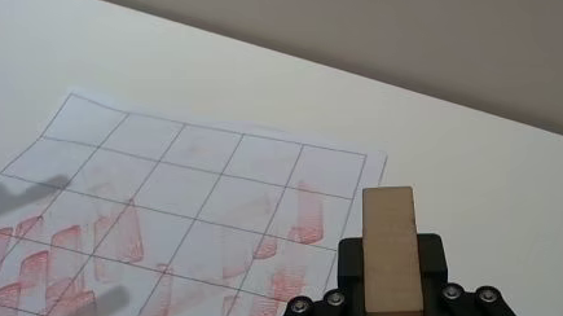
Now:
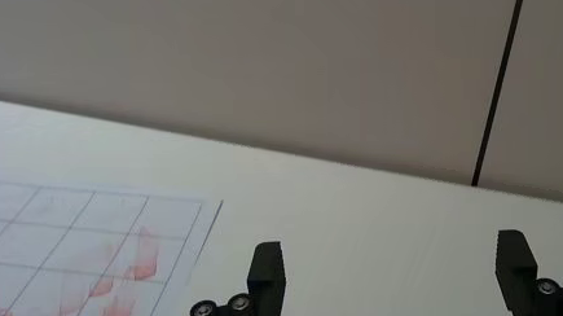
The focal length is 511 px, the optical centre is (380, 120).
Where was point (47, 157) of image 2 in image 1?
[191, 88]
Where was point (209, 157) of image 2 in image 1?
[368, 101]
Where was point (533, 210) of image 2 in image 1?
out of view
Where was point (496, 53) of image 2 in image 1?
out of view
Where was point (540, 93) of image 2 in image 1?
out of view
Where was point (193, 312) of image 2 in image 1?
on the gripper
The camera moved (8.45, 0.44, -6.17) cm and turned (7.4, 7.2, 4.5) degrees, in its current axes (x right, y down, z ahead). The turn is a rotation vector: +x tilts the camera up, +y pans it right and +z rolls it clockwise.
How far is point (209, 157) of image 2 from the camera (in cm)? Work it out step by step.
Match in image 1: (368, 101)
Lens distortion: small
Corrected for the turn = (368, 101) rotated by (-7.4, -7.2, -4.5) degrees = (304, 171)
Parallax in x = 304 - 209 = 95 px
Pixels from centre = 304 - 380 = -76 px
Depth = (focal length × move right - pixels from centre × move ahead) / parallax = (511 × 8.45 - (-76) × (-6.17)) / 95 = (4317.95 - 468.92) / 95 = 3849.03 / 95 = 40.5 cm
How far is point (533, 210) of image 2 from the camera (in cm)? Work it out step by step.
Match in image 1: out of view, so can't triangulate
Depth ≈ 39.9 cm
